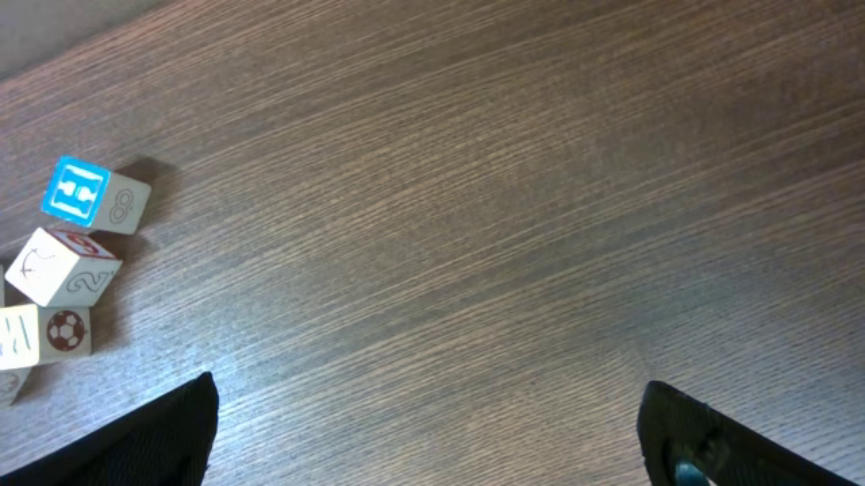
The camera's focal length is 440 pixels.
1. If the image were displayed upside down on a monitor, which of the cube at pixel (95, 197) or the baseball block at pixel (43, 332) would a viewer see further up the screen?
The baseball block.
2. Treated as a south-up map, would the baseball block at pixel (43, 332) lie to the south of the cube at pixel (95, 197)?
No.
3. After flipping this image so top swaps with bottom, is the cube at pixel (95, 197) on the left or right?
Left.
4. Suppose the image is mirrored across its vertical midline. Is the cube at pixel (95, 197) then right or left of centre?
Right.
